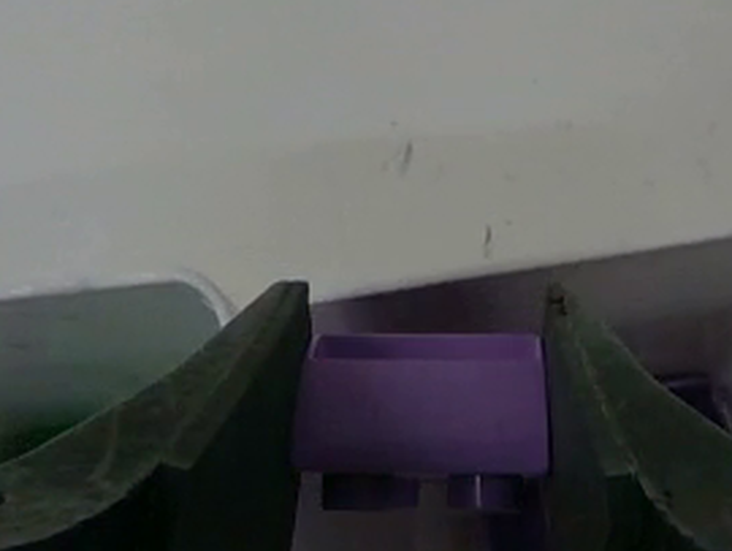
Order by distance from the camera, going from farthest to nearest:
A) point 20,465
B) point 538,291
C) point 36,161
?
point 36,161
point 538,291
point 20,465

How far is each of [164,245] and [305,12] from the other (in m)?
0.087

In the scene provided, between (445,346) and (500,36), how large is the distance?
0.208 metres

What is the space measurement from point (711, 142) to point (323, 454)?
0.208 metres

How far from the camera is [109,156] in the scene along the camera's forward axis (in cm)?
33.8

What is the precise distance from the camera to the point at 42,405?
0.252 metres

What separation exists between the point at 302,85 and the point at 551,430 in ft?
0.736

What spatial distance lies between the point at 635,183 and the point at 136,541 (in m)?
0.249

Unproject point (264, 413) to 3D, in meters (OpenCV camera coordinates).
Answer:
(-0.010, 0.014, 0.116)

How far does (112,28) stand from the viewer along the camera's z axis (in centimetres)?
35.2

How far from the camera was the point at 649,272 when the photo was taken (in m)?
0.172

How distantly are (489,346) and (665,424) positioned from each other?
43 mm

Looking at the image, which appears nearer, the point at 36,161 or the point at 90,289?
the point at 90,289

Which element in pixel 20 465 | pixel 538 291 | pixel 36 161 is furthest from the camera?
pixel 36 161

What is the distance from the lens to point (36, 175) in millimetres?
341

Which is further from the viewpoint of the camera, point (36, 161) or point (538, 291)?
point (36, 161)

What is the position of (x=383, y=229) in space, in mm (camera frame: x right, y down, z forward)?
(6, -14, 313)

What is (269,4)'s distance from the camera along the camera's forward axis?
0.343 metres

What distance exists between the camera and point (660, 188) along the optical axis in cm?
30.0

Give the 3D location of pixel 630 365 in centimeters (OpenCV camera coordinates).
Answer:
(2.8, 0.9, 11.1)

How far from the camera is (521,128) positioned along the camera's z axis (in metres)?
0.314

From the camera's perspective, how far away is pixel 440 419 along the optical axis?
0.432ft
